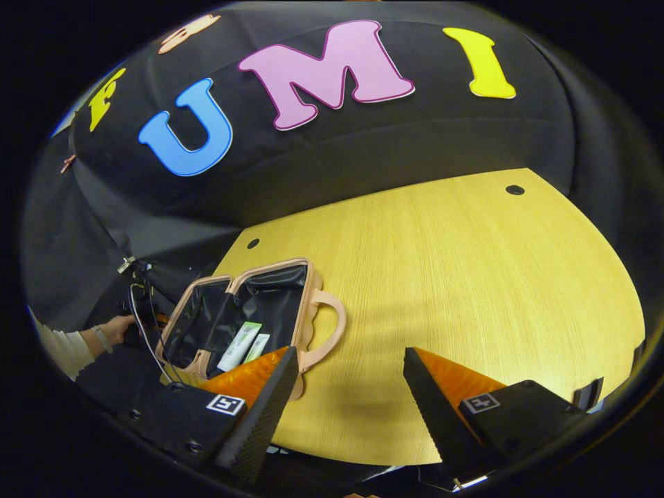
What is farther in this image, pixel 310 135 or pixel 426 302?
pixel 310 135

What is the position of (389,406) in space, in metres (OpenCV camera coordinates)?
(0.075, 0.249, 0.227)

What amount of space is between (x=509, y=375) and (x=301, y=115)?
727 millimetres

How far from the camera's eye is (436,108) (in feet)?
1.335

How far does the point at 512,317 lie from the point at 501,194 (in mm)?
405

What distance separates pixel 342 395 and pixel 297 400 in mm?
84

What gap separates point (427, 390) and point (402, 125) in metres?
0.600

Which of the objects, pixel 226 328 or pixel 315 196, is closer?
pixel 226 328

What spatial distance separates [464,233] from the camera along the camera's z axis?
424 mm

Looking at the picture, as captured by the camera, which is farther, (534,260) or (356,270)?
(356,270)

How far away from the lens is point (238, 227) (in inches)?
33.87

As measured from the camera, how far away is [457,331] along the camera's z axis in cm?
27.7

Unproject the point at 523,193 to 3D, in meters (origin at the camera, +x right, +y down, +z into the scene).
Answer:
(0.519, -0.181, 0.417)

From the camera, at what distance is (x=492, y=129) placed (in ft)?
1.334

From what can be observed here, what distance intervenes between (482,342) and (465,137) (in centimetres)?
56.9

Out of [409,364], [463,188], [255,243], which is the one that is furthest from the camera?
[255,243]

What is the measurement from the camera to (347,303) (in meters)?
0.417

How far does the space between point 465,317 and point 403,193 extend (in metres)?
0.470

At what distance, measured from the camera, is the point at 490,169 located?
1.681 ft

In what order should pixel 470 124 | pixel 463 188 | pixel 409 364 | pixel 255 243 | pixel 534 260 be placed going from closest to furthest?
pixel 409 364 < pixel 534 260 < pixel 470 124 < pixel 463 188 < pixel 255 243

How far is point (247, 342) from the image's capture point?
1.327 ft

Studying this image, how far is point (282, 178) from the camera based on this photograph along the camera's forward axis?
63.5 centimetres

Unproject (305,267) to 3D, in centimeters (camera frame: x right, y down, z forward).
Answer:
(-5.7, 4.4, 46.7)
